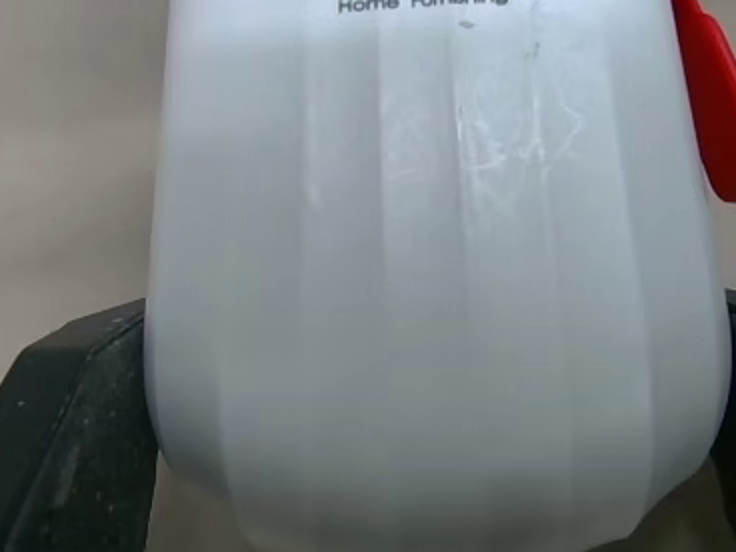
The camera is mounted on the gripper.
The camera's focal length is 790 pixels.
camera depth of the surface at 499,127 = 7.8 centimeters.
the surface at 397,185 observed depth = 7.6 centimeters.
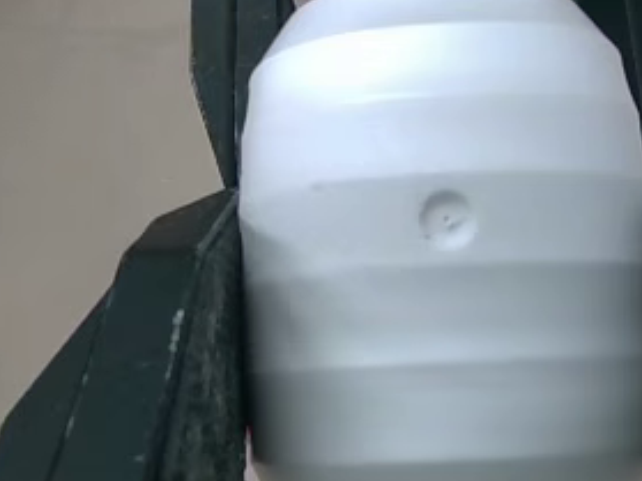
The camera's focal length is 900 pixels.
camera depth of the surface at 599,420 = 8.2 centimeters.
the surface at 638,252 observed depth = 8.6 centimeters.
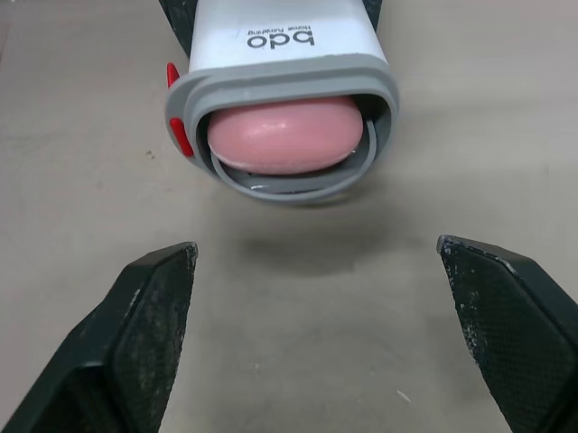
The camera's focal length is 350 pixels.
camera depth of the surface at 284,206 = 13.0 centimeters.
the surface at 388,237 observed depth = 12.4 centimeters.
